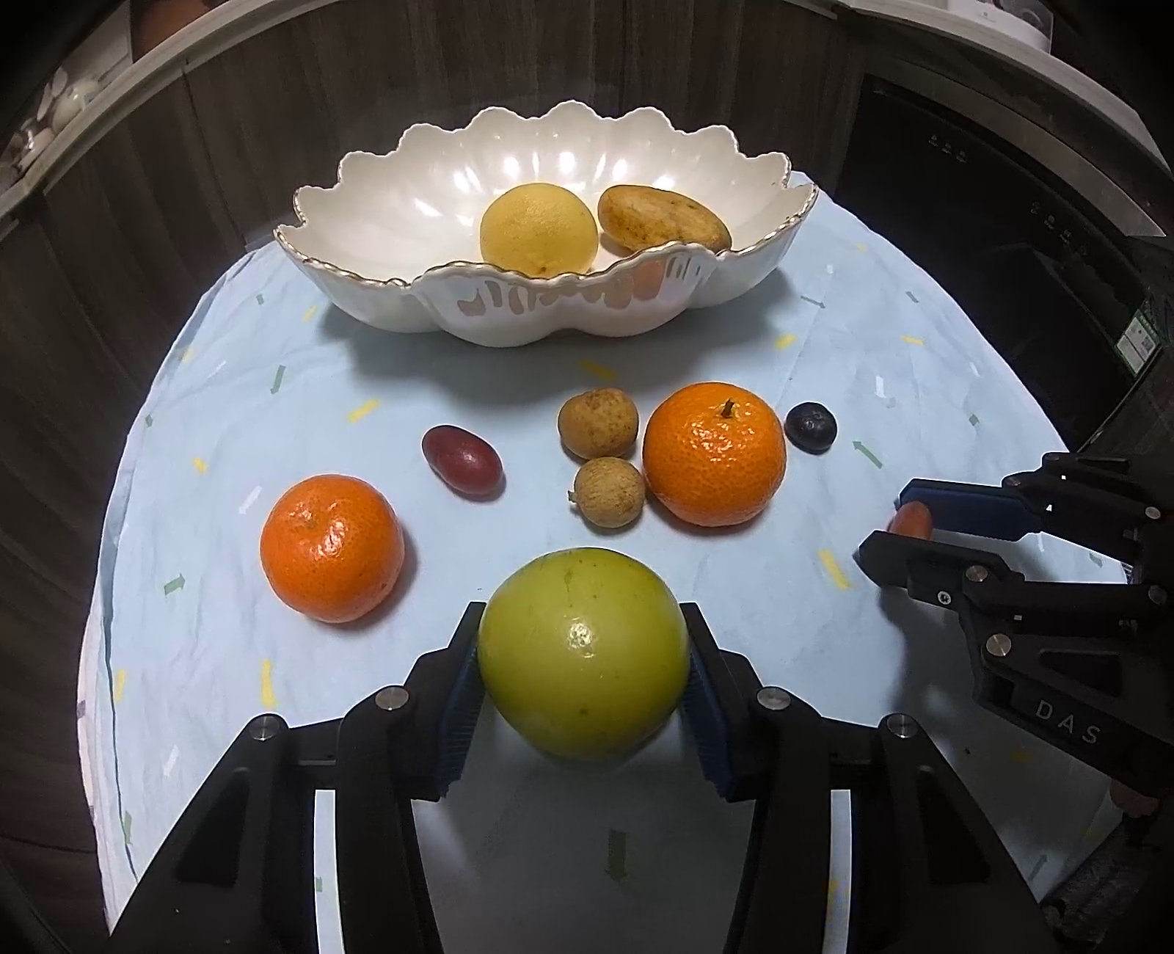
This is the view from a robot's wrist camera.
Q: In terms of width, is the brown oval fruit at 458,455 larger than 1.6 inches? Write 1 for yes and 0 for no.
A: 0
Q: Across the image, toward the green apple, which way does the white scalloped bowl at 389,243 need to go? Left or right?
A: right
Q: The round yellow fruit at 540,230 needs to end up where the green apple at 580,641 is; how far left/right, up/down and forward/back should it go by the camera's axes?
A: 0.7 inches to the right, 5.4 inches down, 3.2 inches back
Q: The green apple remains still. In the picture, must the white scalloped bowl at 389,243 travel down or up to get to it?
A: down
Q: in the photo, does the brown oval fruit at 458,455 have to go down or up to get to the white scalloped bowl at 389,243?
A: up
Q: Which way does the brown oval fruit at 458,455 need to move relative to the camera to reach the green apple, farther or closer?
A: closer
